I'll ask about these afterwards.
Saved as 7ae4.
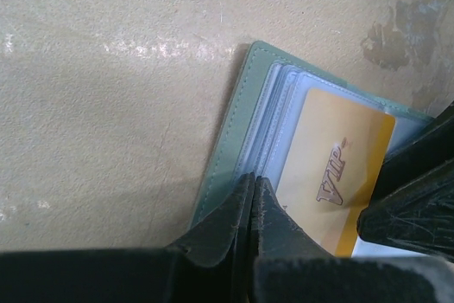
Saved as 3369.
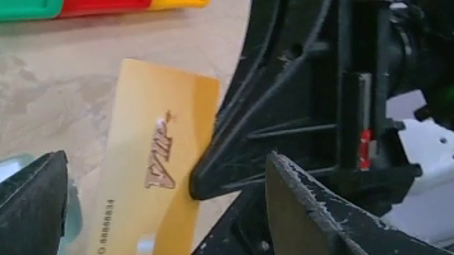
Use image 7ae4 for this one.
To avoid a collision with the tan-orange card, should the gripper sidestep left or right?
Left

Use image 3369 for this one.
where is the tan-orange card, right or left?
Left

